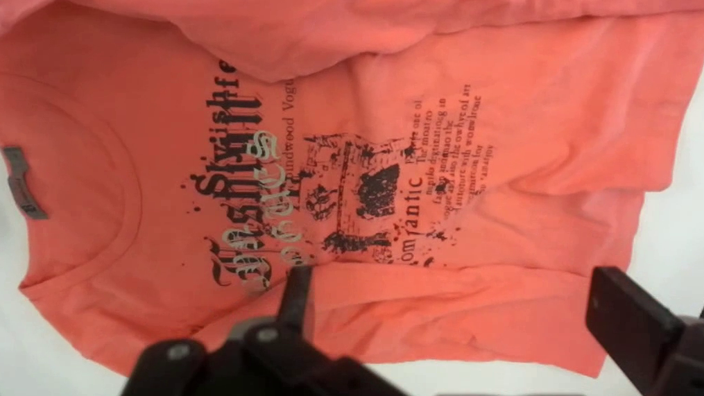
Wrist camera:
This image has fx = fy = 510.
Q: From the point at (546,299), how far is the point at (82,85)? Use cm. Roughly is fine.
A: 43 cm
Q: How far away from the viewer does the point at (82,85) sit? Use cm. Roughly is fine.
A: 37 cm
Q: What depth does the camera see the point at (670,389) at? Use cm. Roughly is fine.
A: 9 cm
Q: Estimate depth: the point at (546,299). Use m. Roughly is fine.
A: 0.48 m
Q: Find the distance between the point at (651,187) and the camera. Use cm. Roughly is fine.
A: 40 cm
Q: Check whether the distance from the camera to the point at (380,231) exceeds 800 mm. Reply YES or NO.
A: NO
